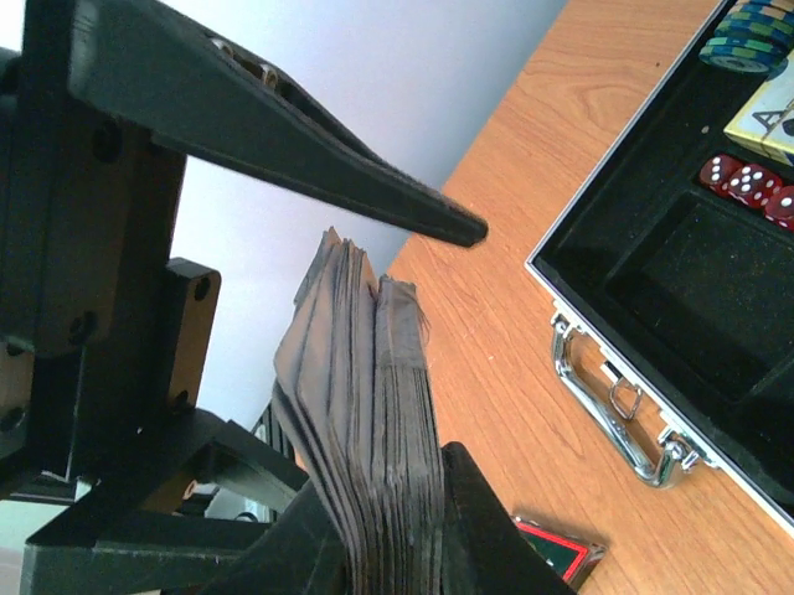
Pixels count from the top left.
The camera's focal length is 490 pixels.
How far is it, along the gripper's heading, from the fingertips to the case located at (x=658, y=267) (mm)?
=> ~181 mm
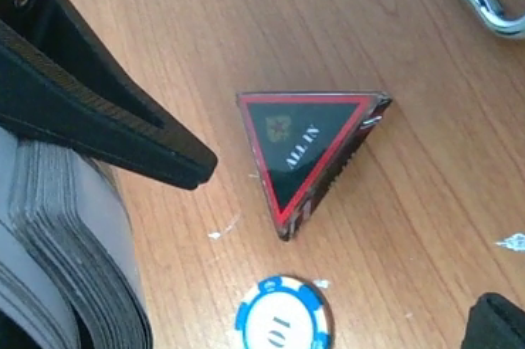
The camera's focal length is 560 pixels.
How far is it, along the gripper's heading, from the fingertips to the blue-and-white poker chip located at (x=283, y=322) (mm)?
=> ~79 mm
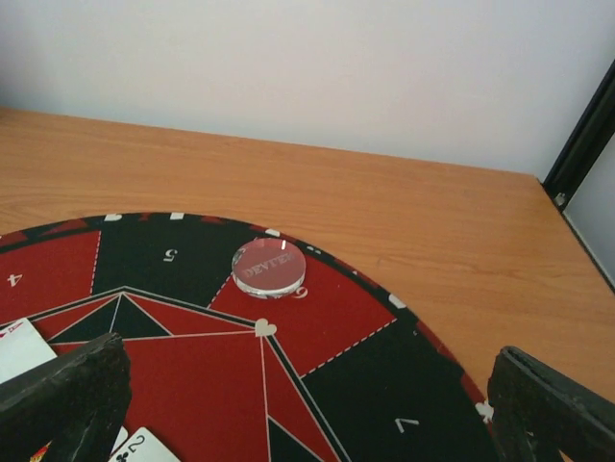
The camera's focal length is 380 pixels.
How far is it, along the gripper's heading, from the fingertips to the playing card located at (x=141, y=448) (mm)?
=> ~53 mm
